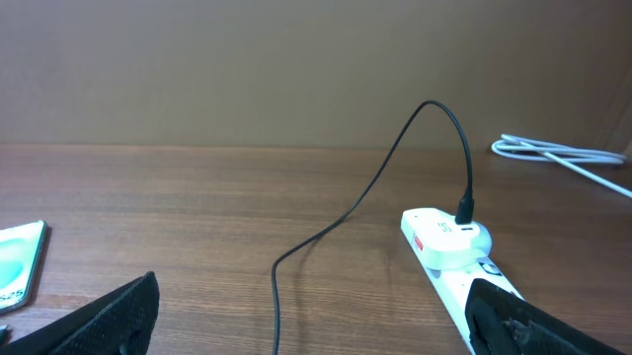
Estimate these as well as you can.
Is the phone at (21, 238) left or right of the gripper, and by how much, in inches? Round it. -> left: 14 in
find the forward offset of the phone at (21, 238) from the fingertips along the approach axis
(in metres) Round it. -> approximately 0.24 m
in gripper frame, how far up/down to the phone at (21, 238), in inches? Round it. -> down: 6 in
